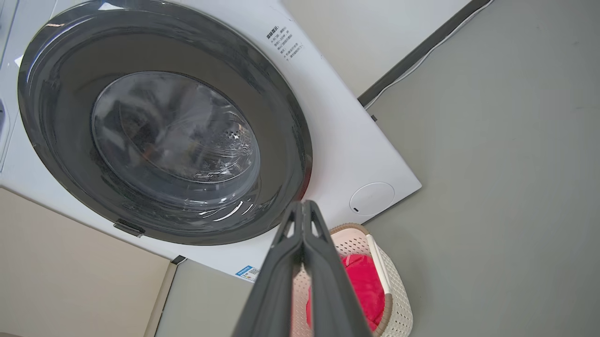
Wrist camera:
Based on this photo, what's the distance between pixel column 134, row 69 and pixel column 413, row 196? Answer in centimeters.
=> 60.5 cm.
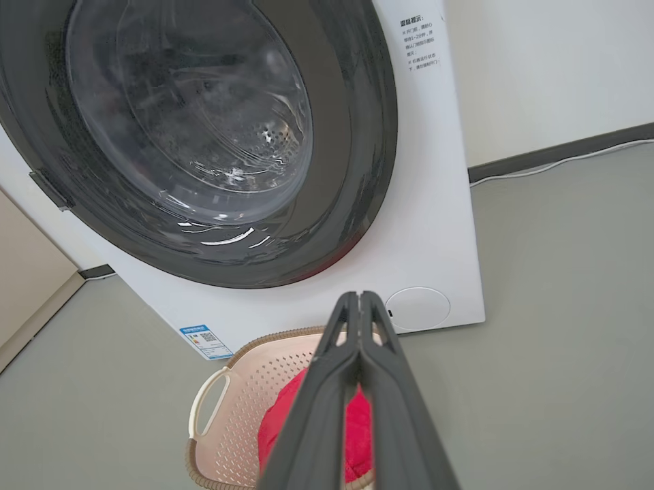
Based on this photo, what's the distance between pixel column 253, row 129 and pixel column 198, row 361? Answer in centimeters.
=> 57.1 cm.
